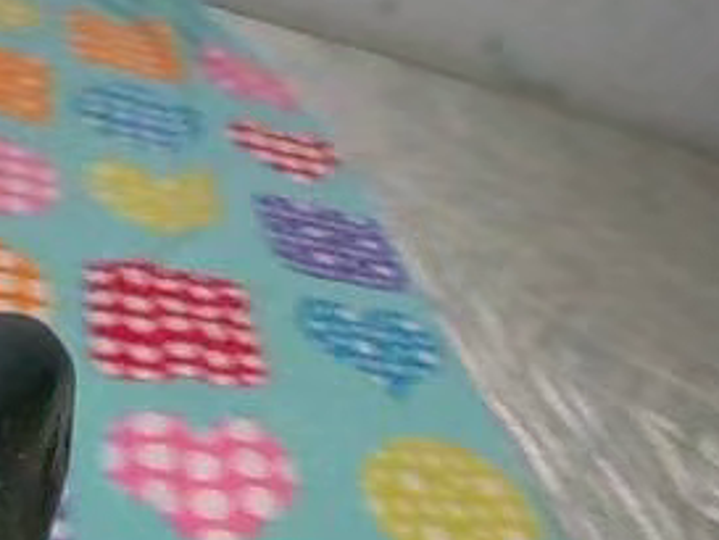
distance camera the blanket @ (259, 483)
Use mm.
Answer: Approximately 657 millimeters.
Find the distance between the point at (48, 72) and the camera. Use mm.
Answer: Approximately 1018 millimeters.
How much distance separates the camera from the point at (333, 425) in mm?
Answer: Approximately 736 millimeters.
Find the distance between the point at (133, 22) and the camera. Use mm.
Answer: Approximately 1196 millimeters.
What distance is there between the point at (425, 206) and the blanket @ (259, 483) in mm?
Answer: Approximately 530 millimeters.
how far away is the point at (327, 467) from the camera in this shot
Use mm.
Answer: Approximately 695 millimeters.
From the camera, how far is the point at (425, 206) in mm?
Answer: Approximately 1132 millimeters.
